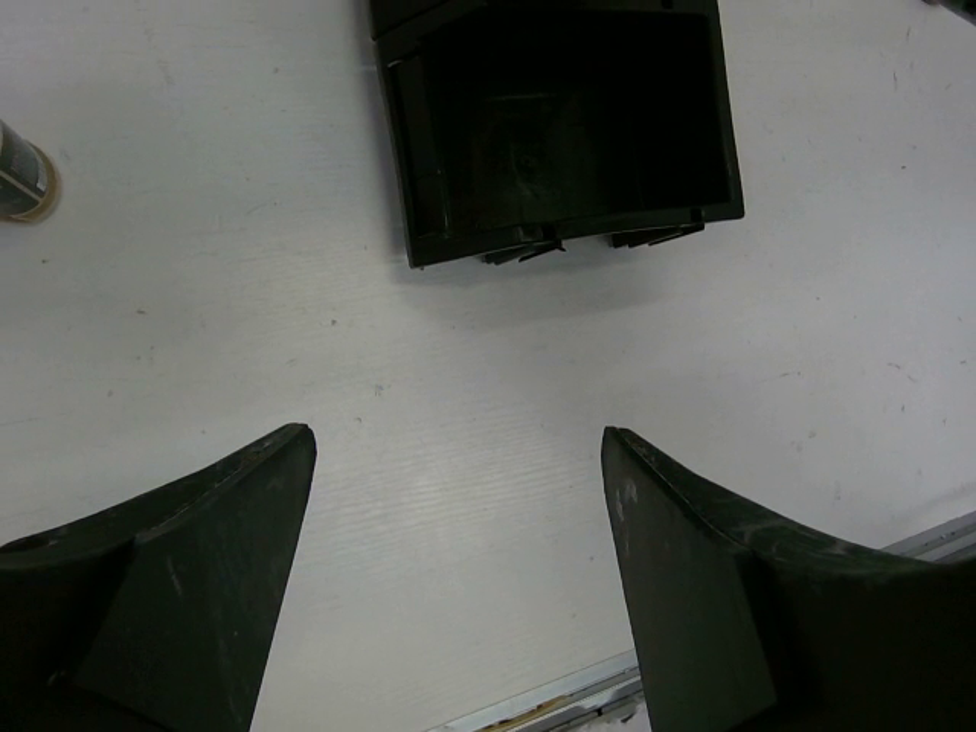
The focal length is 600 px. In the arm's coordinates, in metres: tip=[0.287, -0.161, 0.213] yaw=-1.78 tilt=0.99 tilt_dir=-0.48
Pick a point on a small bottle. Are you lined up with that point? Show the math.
Small bottle: pixel (28, 174)
Spot straight below the gripper: (338, 418)
Gap right in the image ≈ -0.137 m
Gap up in the image ≈ 0.106 m
Image right, in the arm's axes = (cos(yaw), sin(yaw)) = (cos(-1.78), sin(-1.78)) = (-0.208, -0.978)
Image up, in the arm's axes = (-sin(yaw), cos(yaw)) = (0.978, -0.208)
Move = gap right * image right + gap up * image up = -0.137 * (-0.208, -0.978) + 0.106 * (0.978, -0.208) = (0.132, 0.112) m
New position = tip + move = (0.287, -0.161) + (0.132, 0.112) = (0.419, -0.049) m
Distance to move = sqrt(0.132^2 + 0.112^2) = 0.173 m
Lined up (within 0.02 m)? 0.173 >= 0.02, so no
